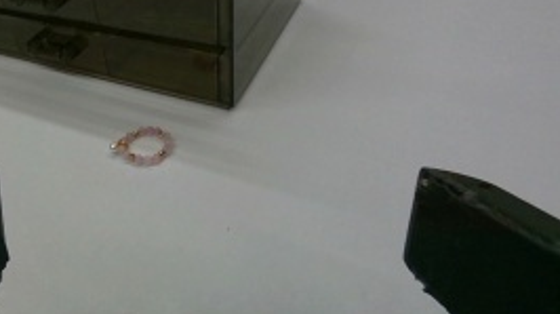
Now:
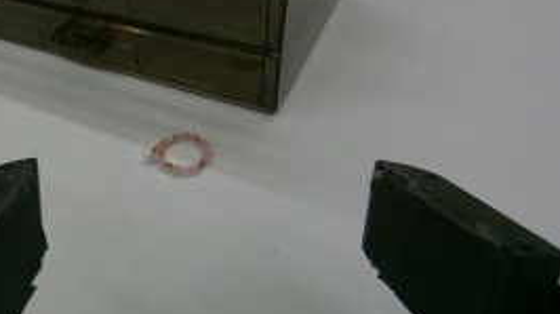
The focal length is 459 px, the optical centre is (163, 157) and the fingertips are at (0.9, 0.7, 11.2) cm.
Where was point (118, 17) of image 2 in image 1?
[87, 24]
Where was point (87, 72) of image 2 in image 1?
[61, 77]
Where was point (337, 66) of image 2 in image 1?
[294, 66]
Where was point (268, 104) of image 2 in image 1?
[226, 100]
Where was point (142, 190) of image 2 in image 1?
[106, 180]
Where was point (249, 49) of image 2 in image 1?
[205, 48]
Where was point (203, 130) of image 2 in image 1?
[166, 125]
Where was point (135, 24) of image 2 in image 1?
[103, 29]
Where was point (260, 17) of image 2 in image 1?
[212, 18]
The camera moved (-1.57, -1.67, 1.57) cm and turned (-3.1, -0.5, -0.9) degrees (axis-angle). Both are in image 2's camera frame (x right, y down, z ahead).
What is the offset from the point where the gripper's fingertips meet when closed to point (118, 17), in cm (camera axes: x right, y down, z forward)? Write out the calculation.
Match in image 1: (87, 24)
Lens distortion: small
Without the rotation = (87, 24) rotated by (3.1, 0.5, 0.9) degrees = (92, -4)
Shift in x = 92 − 118 = -26 px
Pixels from centre = 92 − 163 = -71 px
Depth = (focal length × move right − pixels from centre × move ahead) / shift = (459 × (-1.57) − (-71) × 1.57) / (-26) = (-720.63 − (-111.47)) / (-26) = -609.16 / (-26) = 23.4 cm
Right of the camera = (x − centre x) × depth / focal length = (118 − 163) × 23.4 / 459 = -2.3 cm
Down from the camera = (y − centre y) × depth / focal length = (17 − 157) × 23.4 / 459 = -7.1 cm
Offset = (right, down, depth) − fingertips = (-2.3, -7.1, 23.4) − (0.9, 0.7, 11.2) = (-3.2, -7.8, 12.2) cm
Between the fingers? no
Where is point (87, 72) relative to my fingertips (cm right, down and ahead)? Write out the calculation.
Match in image 1: (61, 77)
Lens distortion: small
Without the rotation = (61, 77) rotated by (3.1, 0.5, 0.9) degrees = (66, 50)
Shift in y = 50 − 72 = -22 px
Pixels from centre = 50 − 157 = -107 px
Depth = (focal length × move down − pixels from centre × move ahead) / shift = (459 × (-1.67) − (-107) × 1.57) / (-22) = (-766.53 − (-167.99)) / (-22) = -598.54 / (-22) = 27.2 cm
Right of the camera = (x − centre x) × depth / focal length = (87 − 163) × 27.2 / 459 = -4.5 cm
Down from the camera = (y − centre y) × depth / focal length = (72 − 157) × 27.2 / 459 = -5.0 cm
Offset = (right, down, depth) − fingertips = (-4.5, -5.0, 27.2) − (0.9, 0.7, 11.2) = (-5.4, -5.7, 16.0) cm
Between the fingers? no
